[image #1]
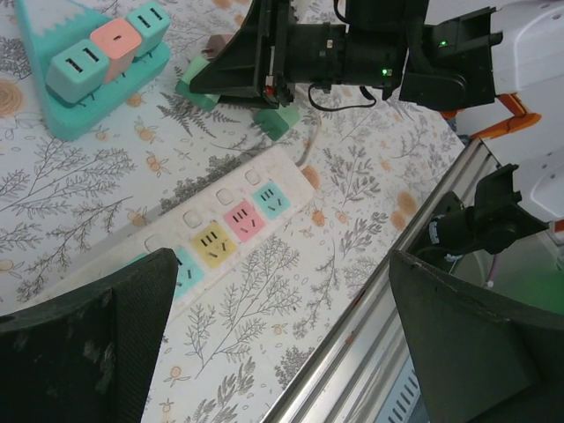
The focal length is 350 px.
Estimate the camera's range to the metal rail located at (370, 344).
40.4 cm

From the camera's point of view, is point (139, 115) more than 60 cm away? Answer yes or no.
No

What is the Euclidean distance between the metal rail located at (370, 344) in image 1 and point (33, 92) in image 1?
44.0 cm

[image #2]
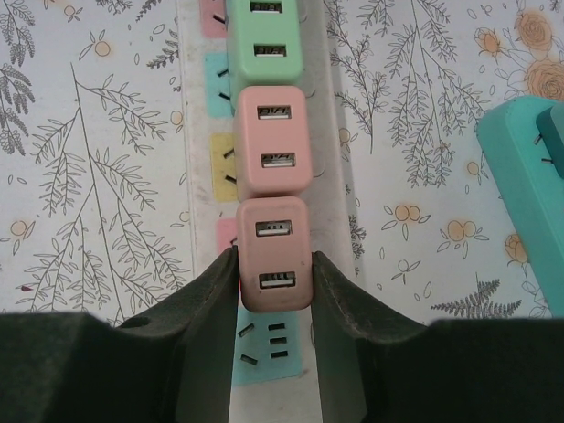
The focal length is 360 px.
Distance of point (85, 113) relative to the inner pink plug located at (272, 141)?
12.5 cm

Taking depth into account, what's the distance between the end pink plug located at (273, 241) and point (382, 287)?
10.7 cm

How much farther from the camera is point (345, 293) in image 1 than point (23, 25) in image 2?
21.8 cm

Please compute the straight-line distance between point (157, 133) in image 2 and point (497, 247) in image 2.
21.7 cm

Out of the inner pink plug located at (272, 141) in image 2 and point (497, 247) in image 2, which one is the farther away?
Point (497, 247) in image 2

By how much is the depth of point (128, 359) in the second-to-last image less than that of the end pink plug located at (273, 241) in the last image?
2.5 cm

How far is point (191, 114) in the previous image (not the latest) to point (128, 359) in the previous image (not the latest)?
33.8 cm

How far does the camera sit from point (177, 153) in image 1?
37.1 cm

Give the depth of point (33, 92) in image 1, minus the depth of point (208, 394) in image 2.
23.7 cm

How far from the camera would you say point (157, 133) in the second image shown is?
19.9 cm

